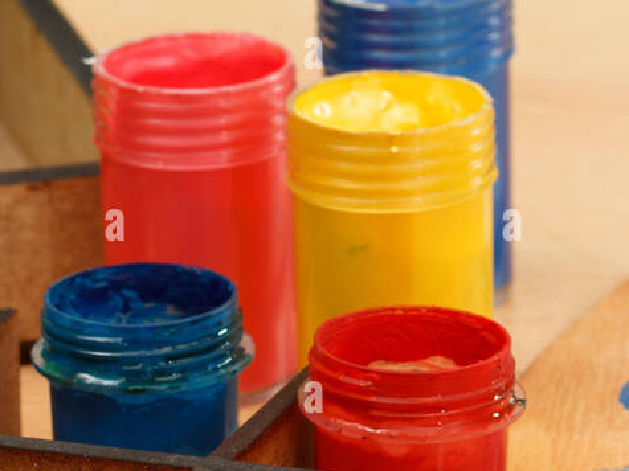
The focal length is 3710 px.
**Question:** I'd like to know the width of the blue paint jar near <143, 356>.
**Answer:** 36mm.

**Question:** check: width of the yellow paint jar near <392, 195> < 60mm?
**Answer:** Yes.

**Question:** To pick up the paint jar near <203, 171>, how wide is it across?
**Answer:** 34mm.

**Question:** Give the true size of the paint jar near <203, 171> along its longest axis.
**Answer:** 68mm.

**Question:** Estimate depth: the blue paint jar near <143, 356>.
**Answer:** 629mm.

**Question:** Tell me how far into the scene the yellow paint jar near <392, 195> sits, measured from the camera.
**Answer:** 663mm.

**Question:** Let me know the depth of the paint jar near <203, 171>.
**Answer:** 682mm.

